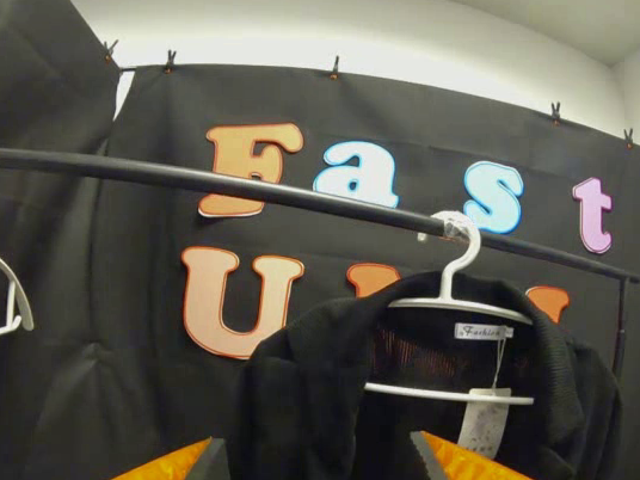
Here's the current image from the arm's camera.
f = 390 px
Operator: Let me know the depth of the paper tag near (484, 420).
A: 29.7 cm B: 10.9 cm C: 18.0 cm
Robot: A: 29.7 cm
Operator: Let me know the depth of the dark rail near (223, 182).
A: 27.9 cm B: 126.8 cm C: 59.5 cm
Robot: A: 27.9 cm
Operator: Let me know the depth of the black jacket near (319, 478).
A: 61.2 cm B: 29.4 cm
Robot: B: 29.4 cm
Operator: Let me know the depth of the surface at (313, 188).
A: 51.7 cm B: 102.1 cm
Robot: B: 102.1 cm
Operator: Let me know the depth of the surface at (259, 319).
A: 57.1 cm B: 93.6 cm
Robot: B: 93.6 cm
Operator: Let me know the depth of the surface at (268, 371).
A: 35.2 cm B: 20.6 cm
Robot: A: 35.2 cm
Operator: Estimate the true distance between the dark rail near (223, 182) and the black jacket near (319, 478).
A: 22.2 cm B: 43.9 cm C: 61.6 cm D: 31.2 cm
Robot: D: 31.2 cm
